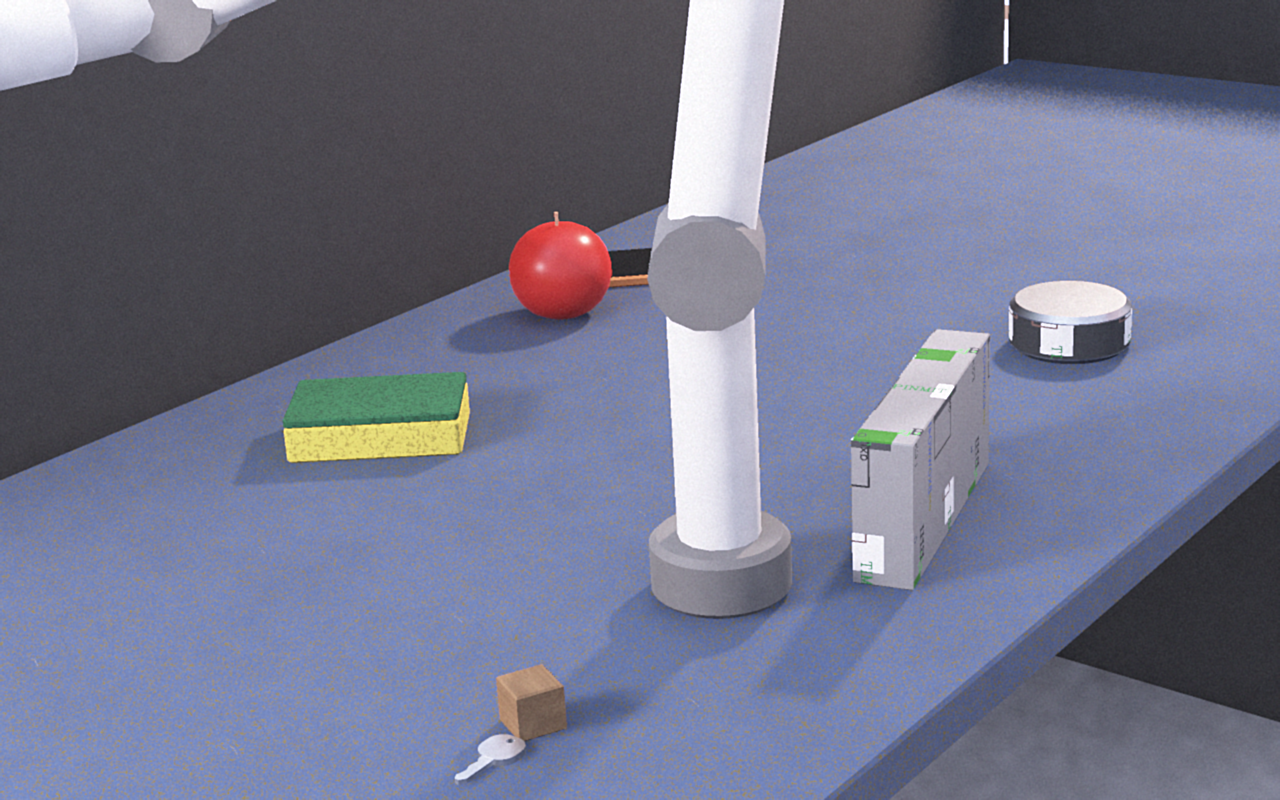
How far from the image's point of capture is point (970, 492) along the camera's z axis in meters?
1.223

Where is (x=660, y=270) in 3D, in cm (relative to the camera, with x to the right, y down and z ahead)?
(1.0, -6.5, 102.6)

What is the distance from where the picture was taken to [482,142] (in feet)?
5.458

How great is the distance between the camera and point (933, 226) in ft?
5.666

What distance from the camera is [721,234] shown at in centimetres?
101.7

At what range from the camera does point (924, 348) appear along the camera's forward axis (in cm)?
121.4

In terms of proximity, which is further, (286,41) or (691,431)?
(286,41)

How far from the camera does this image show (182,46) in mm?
1153

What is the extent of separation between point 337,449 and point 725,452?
0.345 metres

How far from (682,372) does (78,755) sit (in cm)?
35.9

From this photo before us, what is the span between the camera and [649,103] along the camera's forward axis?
1.827 meters

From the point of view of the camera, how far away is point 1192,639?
239.9cm

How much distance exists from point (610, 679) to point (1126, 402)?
1.562 ft

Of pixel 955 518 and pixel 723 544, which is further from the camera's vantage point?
pixel 955 518

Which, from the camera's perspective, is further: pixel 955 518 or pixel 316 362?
pixel 316 362

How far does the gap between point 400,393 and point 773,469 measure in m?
0.257

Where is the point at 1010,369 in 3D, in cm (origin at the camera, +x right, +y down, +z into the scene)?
(25.7, -2.1, 141.1)
